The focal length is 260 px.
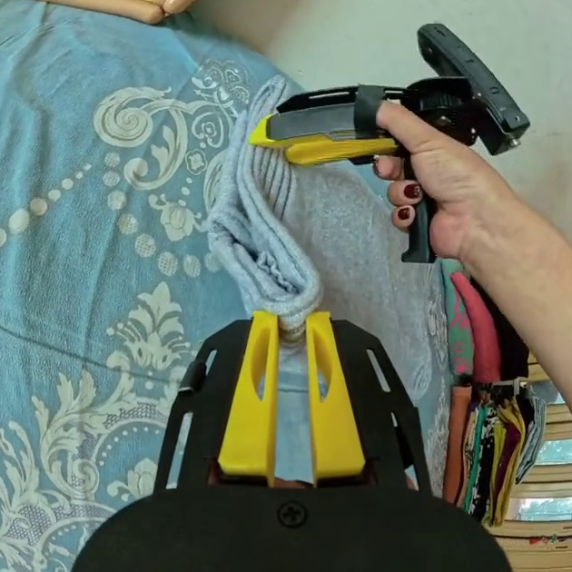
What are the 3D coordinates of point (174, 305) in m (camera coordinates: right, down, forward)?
(-0.119, 0.019, 0.258)

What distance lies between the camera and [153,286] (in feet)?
0.81

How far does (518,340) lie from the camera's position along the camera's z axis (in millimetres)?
734

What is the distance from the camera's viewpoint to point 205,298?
0.28m

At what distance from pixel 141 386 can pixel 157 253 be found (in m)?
0.14

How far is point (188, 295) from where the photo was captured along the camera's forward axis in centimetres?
27.0

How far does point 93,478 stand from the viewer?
151 millimetres

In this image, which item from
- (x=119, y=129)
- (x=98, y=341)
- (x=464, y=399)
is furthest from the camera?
(x=464, y=399)

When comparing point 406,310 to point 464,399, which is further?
point 464,399

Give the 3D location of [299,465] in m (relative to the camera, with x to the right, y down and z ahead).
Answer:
(0.018, 0.244, 0.293)

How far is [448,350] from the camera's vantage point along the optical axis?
2.996 feet

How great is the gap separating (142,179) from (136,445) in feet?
0.95

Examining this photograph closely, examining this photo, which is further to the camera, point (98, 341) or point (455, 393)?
point (455, 393)

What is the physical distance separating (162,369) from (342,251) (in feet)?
1.09

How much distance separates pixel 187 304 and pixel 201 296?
0.78 inches

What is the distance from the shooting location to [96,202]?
0.720ft

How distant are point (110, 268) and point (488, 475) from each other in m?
1.27

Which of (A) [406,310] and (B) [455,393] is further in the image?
(B) [455,393]

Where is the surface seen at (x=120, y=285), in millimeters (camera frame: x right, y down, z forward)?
(-165, -5, 223)

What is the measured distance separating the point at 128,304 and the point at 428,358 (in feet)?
2.18

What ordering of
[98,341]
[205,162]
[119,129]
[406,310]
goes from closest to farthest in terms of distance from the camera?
1. [98,341]
2. [119,129]
3. [205,162]
4. [406,310]

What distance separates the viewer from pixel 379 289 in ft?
1.63

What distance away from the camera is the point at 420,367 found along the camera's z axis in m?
0.55
